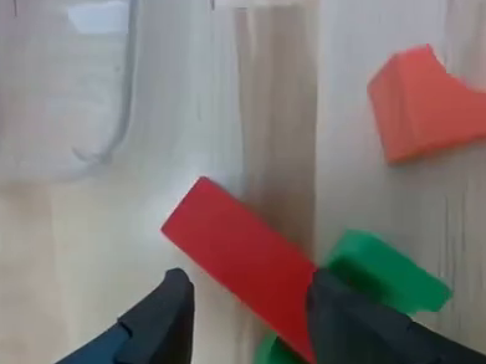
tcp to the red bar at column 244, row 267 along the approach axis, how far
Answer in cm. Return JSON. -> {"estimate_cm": 1.4}
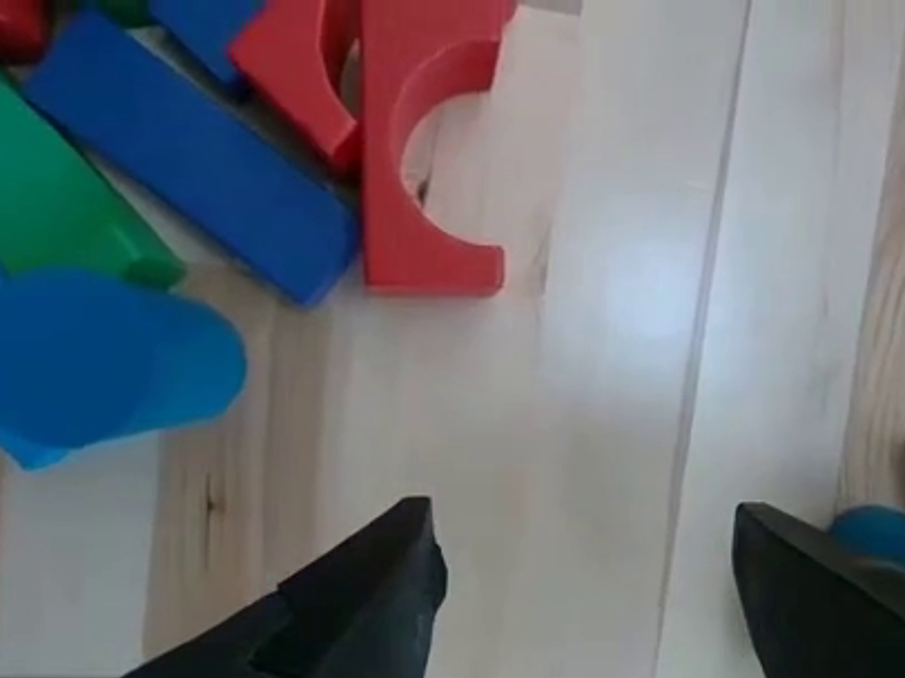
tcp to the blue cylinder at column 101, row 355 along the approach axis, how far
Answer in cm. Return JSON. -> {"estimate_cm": 1.8}
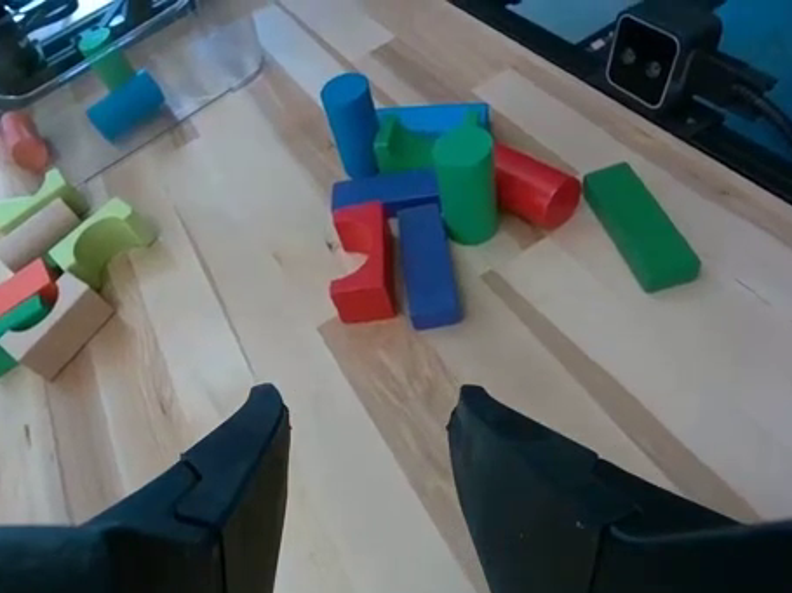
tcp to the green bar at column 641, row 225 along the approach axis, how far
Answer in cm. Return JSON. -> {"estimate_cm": 17.9}
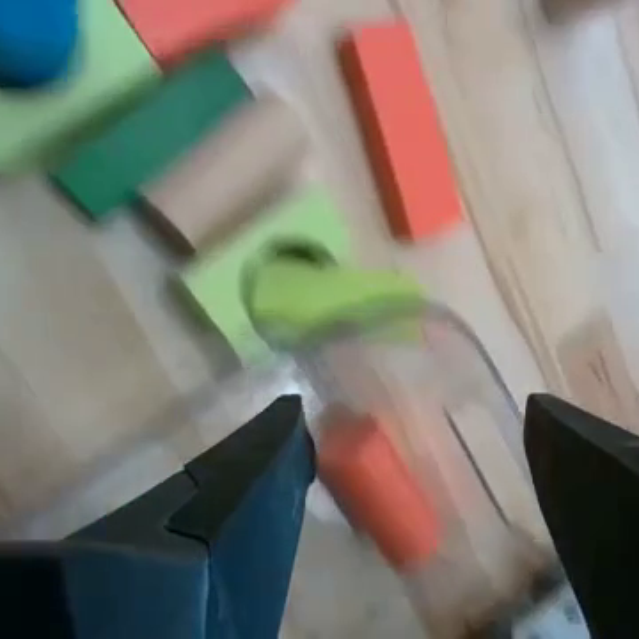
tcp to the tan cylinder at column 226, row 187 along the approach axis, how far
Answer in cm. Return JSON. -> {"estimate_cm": 10.8}
